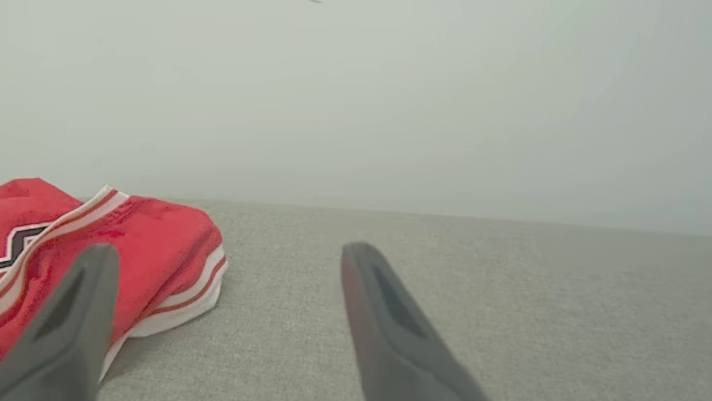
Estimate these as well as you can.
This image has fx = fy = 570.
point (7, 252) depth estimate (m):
0.282
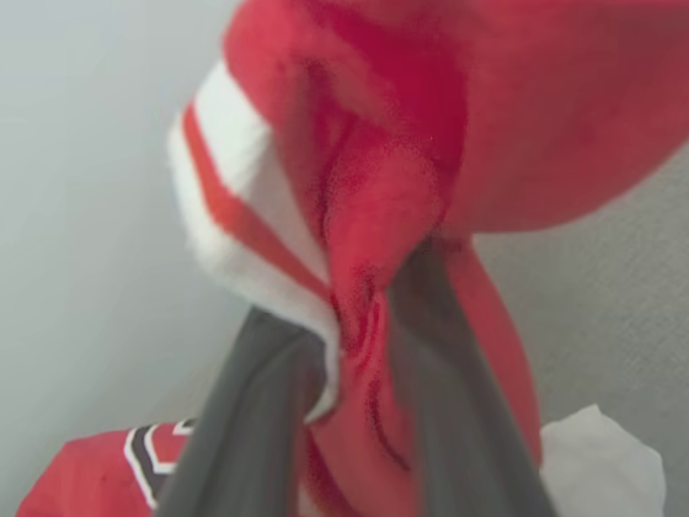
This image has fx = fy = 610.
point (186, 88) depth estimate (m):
0.408
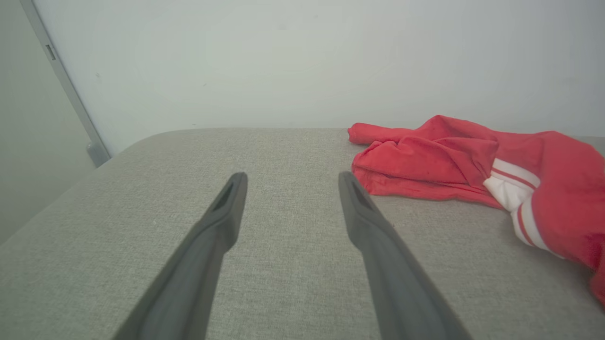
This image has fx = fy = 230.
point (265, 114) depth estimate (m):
0.618
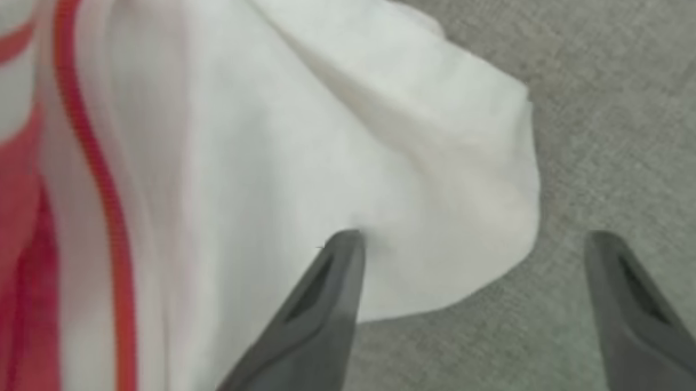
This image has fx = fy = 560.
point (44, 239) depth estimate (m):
0.106
